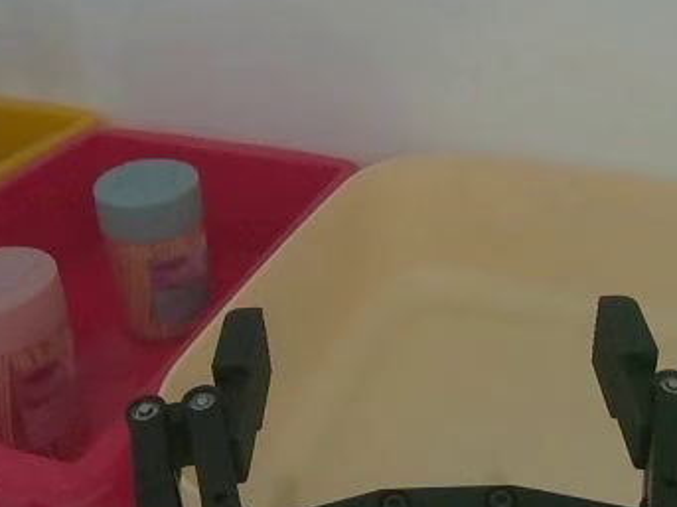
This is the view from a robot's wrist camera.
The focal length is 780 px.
Distance of pixel (x=143, y=40) from the lens in cm? Number only.
Answer: 46.7
How far away from the viewer does pixel (x=237, y=99) sit in cm? Number only.
Answer: 45.9
between pixel (x=89, y=188) and pixel (x=154, y=431) which is further from camera
Answer: pixel (x=89, y=188)
How far off is pixel (x=478, y=6) from whoever took this picture in cm? Number only.
Answer: 37.2
Checking: how far is pixel (x=476, y=85) from my camera right now in cm? Number only.
Answer: 39.4
Need depth of pixel (x=486, y=344) from the camera. In cm, please. Number only.
Answer: 38.9
how far is it pixel (x=478, y=6) to pixel (x=476, y=85)
In cm, please. Number only.
Answer: 4.2
What is the direct line distance between pixel (x=486, y=344) and pixel (x=237, y=99) in cm? Number only.
Answer: 20.4
